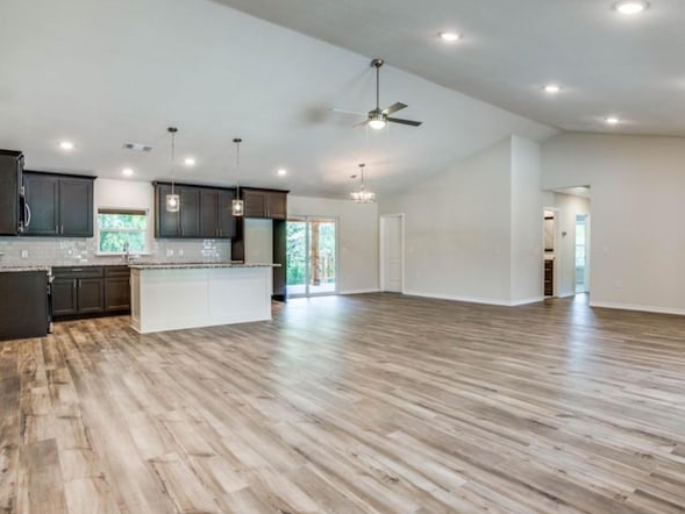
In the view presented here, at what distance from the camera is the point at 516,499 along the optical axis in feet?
7.04

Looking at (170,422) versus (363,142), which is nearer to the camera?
(170,422)

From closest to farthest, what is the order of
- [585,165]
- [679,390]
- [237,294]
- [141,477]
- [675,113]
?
[141,477]
[679,390]
[675,113]
[237,294]
[585,165]

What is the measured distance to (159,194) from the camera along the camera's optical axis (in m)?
8.72

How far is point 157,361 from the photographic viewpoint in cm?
483

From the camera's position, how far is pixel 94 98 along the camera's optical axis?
5.51 metres

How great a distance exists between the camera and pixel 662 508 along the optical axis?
206cm

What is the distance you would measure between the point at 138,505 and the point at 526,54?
4.36 metres

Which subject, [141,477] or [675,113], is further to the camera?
[675,113]

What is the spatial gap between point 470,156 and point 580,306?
3.76m

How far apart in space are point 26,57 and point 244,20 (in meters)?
2.28

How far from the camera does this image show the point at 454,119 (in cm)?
767

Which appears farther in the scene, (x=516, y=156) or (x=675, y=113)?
(x=516, y=156)

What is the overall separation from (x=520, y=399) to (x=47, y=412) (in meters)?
3.58

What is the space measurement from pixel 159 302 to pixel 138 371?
223 cm

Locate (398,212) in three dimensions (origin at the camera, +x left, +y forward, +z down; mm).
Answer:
(-1421, 11290, -1140)

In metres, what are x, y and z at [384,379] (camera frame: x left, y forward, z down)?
(-0.38, 4.06, 1.11)

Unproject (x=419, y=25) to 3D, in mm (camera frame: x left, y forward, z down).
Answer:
(-619, 3551, -1868)

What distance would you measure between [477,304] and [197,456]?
7504 millimetres

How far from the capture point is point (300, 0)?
131 inches

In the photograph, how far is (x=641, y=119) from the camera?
20.0ft

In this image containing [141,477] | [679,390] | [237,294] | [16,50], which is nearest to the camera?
[141,477]

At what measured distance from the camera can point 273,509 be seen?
2087 millimetres
